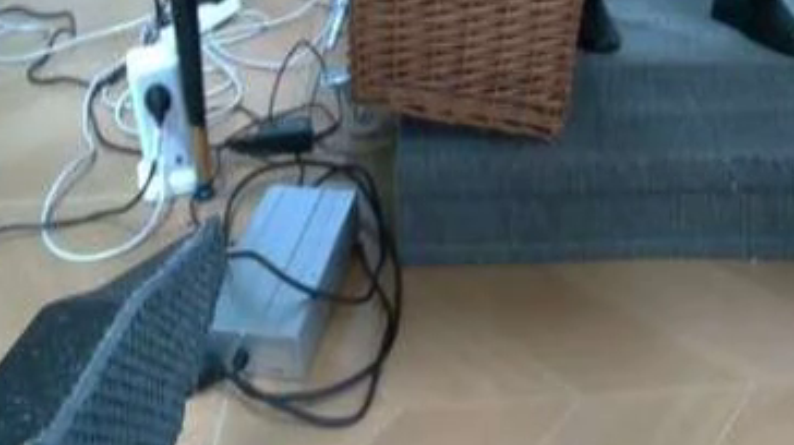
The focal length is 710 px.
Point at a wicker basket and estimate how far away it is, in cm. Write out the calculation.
Position in the image: (463, 27)
Opposite edges: (351, 15), (575, 51)
Size in the image = sqrt((575 - 351)^2 + (51 - 15)^2) = 227 px
Physical size ≈ 28.4 cm
Distance from the camera = focal length * physical size / size in the image = 710 * 28.4 / 227 = 88.8 cm
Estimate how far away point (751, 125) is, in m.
0.969
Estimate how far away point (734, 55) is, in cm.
113.5
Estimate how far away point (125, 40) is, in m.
1.547
